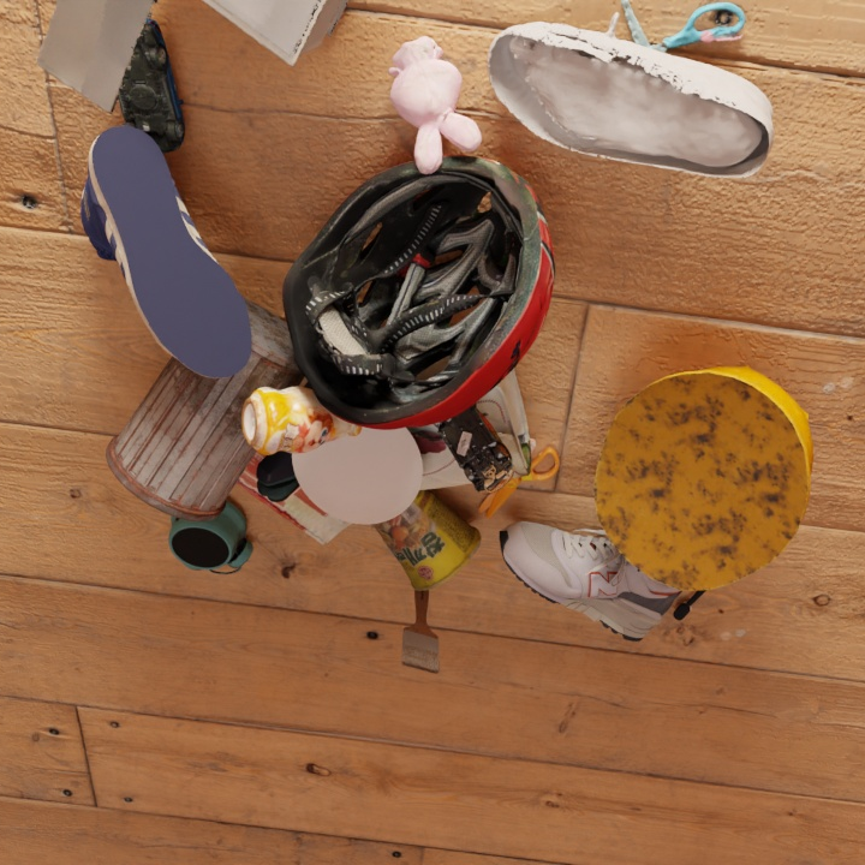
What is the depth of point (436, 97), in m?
0.92
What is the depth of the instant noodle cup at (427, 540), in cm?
123.5
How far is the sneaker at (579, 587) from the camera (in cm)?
125.1
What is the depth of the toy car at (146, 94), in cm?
96.4
